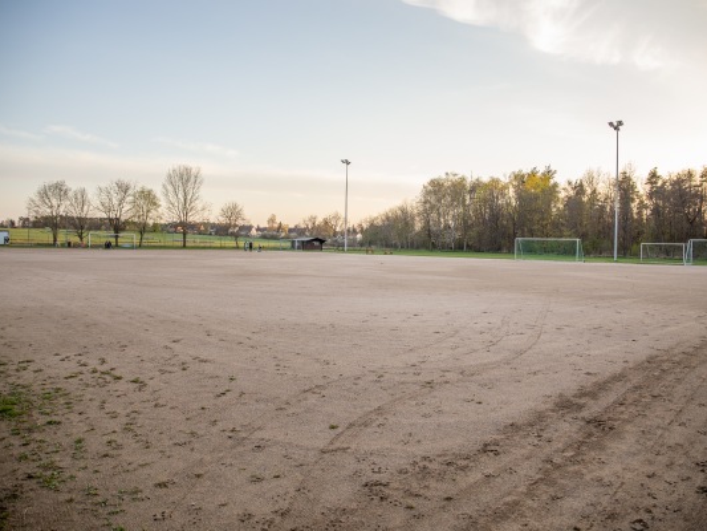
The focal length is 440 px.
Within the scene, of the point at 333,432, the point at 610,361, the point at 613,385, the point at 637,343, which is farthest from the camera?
the point at 637,343

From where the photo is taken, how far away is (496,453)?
3.82 metres

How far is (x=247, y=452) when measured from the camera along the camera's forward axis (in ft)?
12.8

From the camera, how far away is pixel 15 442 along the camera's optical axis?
4114mm

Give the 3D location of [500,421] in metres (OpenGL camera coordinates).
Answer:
(1.53, -1.62, -4.50)

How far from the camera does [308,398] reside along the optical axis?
5195 millimetres

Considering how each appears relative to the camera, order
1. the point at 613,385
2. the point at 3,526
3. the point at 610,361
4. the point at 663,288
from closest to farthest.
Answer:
the point at 3,526 < the point at 613,385 < the point at 610,361 < the point at 663,288

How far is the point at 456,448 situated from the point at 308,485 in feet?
4.59

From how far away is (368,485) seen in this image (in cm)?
335

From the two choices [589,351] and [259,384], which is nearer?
[259,384]

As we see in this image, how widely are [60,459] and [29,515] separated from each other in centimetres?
81

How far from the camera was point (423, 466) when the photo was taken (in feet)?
11.8

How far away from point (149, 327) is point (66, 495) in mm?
6683

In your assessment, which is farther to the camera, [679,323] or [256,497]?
[679,323]

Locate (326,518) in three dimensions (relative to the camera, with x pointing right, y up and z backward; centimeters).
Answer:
(-18, -170, -295)

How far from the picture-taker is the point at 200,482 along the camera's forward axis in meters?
3.39

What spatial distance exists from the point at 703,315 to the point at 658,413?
334 inches

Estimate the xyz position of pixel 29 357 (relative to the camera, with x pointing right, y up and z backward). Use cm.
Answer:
(-511, -146, -708)

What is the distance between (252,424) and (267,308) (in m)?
7.69

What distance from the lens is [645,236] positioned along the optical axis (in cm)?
6127

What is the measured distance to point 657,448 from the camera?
388 cm

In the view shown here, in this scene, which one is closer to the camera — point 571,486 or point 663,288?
point 571,486

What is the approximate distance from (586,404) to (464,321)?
512 cm
